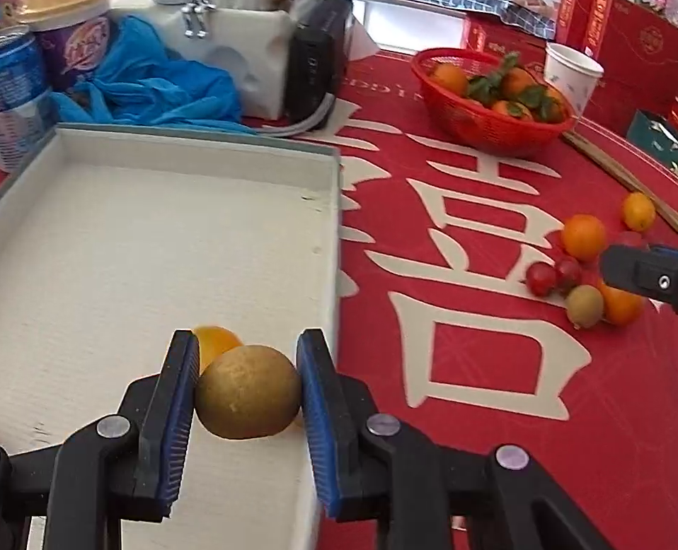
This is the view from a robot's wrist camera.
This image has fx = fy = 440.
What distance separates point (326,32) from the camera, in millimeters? I'd say 297 mm.
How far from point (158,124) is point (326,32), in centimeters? My estimate is 14.7 cm.
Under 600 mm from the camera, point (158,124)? Yes
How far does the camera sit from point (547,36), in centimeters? I'd estimate 135.1 cm.
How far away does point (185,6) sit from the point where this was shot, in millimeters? Estimated at 278 mm.
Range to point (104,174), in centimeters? 27.3 cm, roughly.
